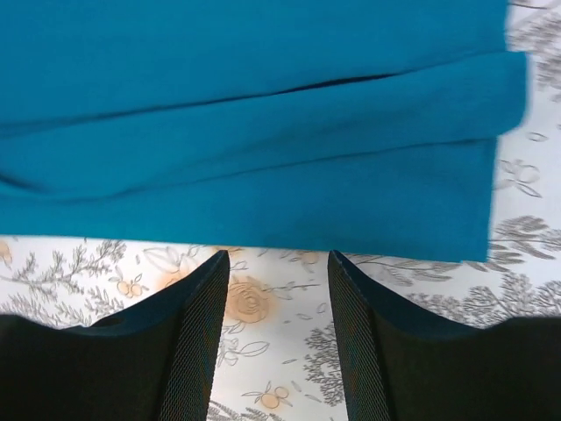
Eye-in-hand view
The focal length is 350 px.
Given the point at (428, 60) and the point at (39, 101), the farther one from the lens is the point at (39, 101).
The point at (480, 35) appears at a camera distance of 5.5 inches.
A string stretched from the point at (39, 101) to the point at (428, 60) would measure 8.6 inches.
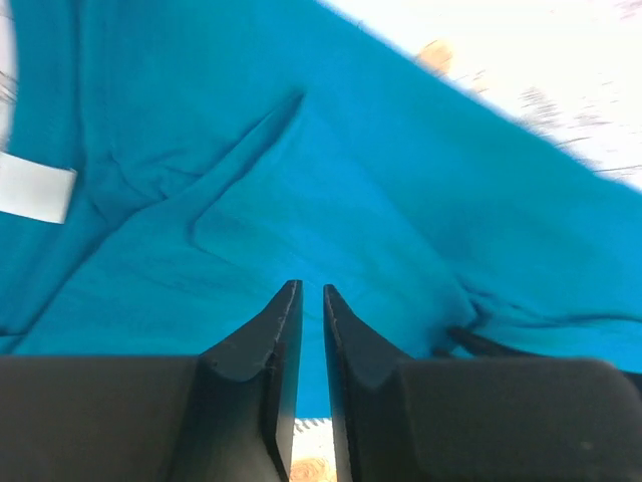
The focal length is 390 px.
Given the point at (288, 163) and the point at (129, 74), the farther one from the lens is the point at (288, 163).
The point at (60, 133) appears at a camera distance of 5.8 inches.
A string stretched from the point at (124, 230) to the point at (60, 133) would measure 1.7 inches.
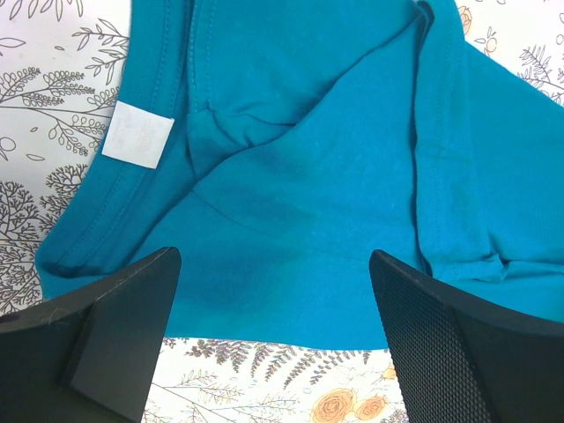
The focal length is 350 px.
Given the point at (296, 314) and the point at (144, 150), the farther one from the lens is the point at (296, 314).
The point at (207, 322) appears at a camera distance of 7.7 inches.
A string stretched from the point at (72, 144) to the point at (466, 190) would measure 8.6 inches.
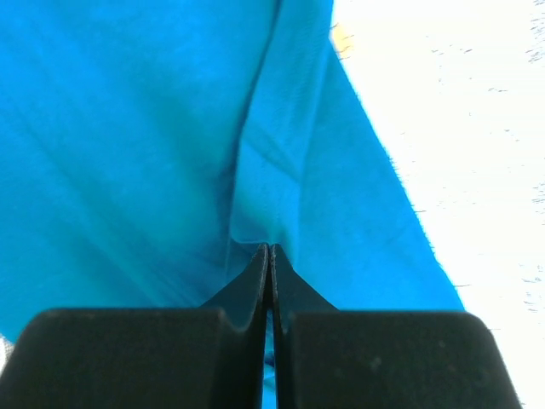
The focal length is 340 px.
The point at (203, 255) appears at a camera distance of 6.6 inches.
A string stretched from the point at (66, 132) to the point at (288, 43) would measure 4.2 inches.
